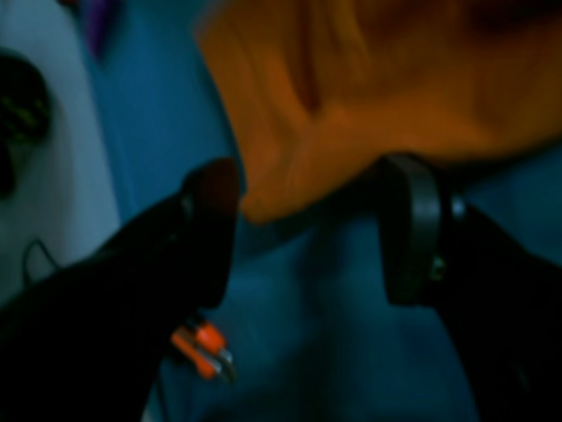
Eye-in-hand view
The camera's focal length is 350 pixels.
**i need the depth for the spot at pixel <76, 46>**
The camera is separated from the spot at pixel <76, 46> by 0.356 meters.

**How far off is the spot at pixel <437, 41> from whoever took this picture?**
In camera coordinates, the spot at pixel <437, 41> has a depth of 0.110 meters.

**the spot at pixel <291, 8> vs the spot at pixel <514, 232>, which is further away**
Looking at the spot at pixel <291, 8> and the spot at pixel <514, 232>, the one further back is the spot at pixel <291, 8>.

